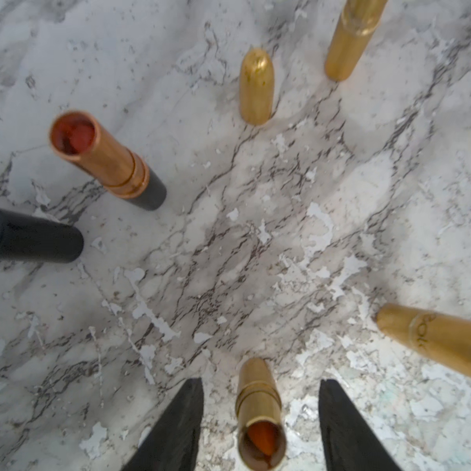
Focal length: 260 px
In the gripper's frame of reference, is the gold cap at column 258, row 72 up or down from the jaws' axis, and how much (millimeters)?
97 millimeters up
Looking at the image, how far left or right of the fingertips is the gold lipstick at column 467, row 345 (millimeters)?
72 millimeters to the right
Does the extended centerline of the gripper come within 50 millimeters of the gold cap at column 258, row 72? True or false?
false
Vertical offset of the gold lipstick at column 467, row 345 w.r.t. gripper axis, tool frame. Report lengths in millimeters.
17 millimeters up
